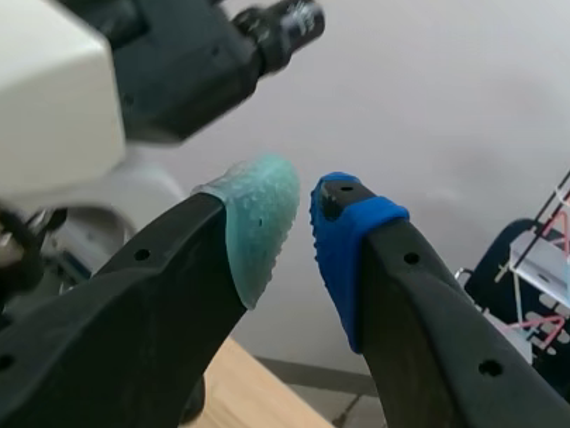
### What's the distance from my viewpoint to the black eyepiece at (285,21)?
279 millimeters

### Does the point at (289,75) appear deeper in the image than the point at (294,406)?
Yes

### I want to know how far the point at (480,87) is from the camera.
1233 millimeters

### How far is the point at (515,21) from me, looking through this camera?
1142 millimeters

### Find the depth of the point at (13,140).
190 millimeters

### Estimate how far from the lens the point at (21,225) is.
219 millimeters

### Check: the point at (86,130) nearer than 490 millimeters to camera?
Yes

